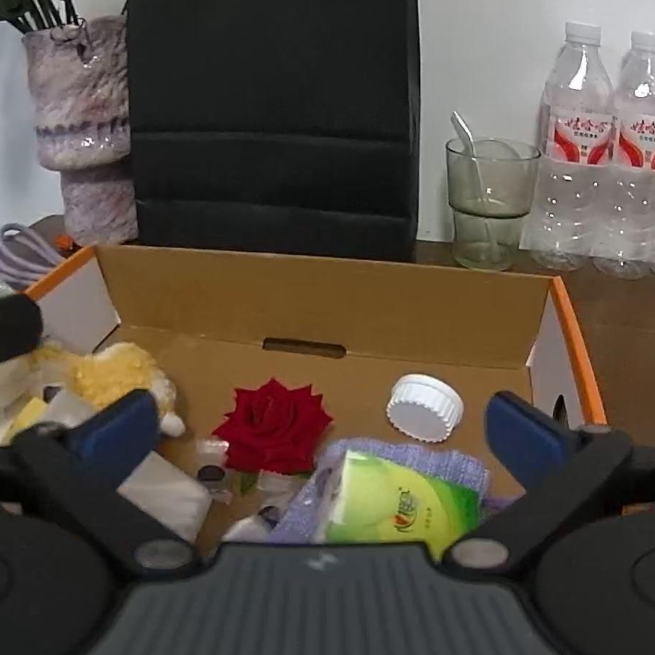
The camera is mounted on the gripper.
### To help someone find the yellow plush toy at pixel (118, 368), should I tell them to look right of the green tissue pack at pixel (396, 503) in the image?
No

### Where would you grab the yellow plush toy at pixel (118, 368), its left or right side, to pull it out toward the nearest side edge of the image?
Left

